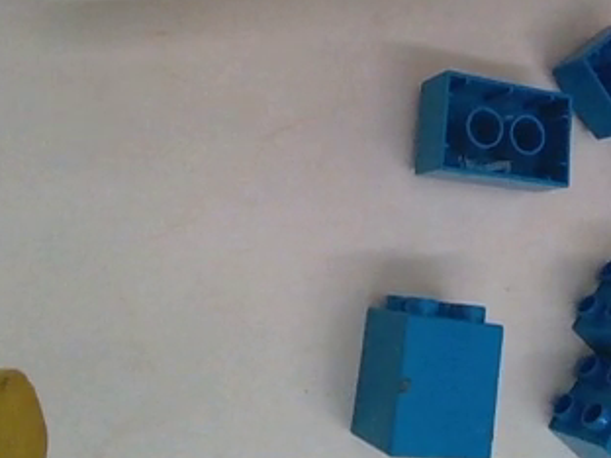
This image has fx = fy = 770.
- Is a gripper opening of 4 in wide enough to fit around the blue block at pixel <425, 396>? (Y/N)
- Y
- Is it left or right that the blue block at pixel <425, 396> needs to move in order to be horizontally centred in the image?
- left
